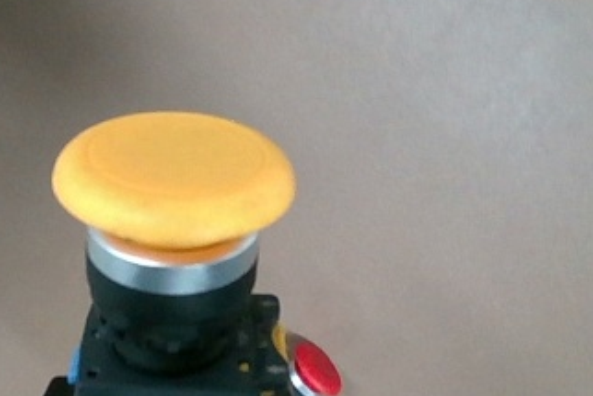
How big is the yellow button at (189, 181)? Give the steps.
Real span ≈ 3.9 cm
Edge pixels: (52, 181), (293, 181)
Apparent span = 293 − 52 = 241 px
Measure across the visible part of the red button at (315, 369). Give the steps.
Real span ≈ 3.8 cm
Edge pixels: (296, 344), (334, 394)
Apparent span = √((334 − 296)² + (394 − 344)²) = 63 px
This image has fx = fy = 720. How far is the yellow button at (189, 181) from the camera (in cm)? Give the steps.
Depth = focal length × real span ÷ apparent span = 720 × 3.9 ÷ 241 = 11.7 cm
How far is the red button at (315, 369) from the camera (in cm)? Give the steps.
Depth = focal length × real span ÷ apparent span = 720 × 3.8 ÷ 63 = 43.4 cm
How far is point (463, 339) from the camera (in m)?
0.46
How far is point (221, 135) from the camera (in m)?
0.12
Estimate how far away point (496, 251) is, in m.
0.44
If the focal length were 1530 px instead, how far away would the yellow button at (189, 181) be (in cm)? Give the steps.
Depth = focal length × real span ÷ apparent span = 1530 × 3.9 ÷ 241 = 24.8 cm
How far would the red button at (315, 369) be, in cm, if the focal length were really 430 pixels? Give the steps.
Depth = focal length × real span ÷ apparent span = 430 × 3.8 ÷ 63 = 25.9 cm
